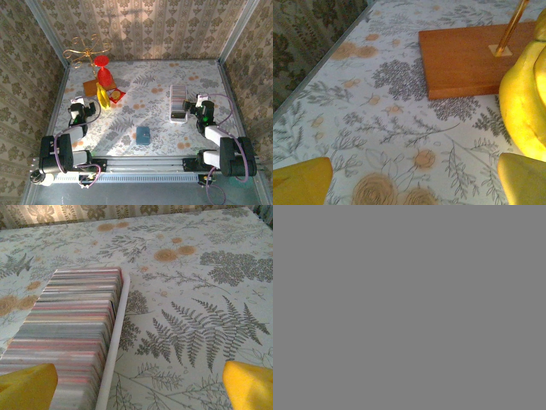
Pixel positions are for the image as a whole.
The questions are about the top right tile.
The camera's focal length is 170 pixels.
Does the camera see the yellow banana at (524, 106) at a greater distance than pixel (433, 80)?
nope
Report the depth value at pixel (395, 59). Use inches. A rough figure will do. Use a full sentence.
From the lens, pixel (395, 59) is about 10 in away.
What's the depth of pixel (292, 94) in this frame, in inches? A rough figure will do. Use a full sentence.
The camera depth at pixel (292, 94) is 11 in.
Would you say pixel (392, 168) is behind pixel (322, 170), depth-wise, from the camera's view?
yep
